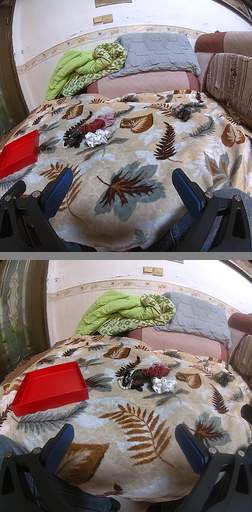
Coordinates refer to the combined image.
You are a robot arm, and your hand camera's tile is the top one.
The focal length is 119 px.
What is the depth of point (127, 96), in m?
0.713
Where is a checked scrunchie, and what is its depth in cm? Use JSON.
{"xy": [108, 119], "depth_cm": 48.3}
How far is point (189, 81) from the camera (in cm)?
67.5
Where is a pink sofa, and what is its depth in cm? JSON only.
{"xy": [144, 81], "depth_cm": 70.6}
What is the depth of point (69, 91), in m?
0.795
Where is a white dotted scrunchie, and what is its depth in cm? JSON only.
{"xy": [97, 138], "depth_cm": 36.9}
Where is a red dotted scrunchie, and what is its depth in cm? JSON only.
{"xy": [93, 125], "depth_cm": 42.2}
